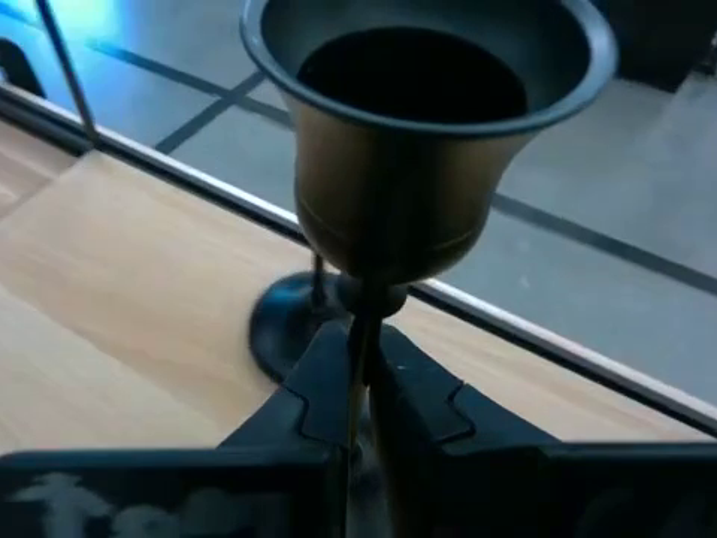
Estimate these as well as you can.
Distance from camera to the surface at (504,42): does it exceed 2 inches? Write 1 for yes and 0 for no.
1
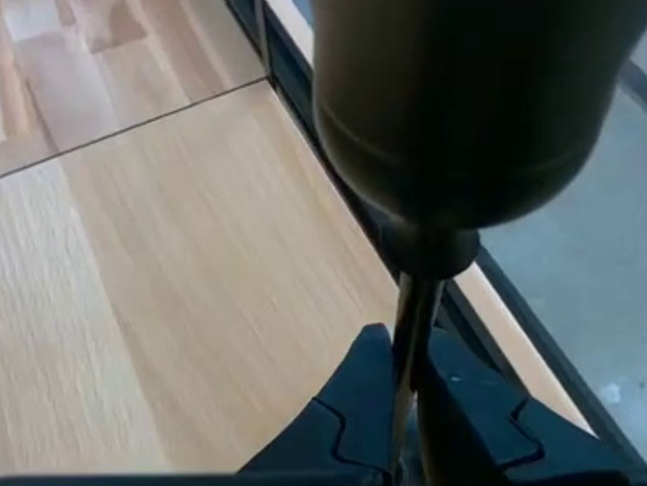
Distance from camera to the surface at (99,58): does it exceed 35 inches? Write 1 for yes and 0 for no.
0
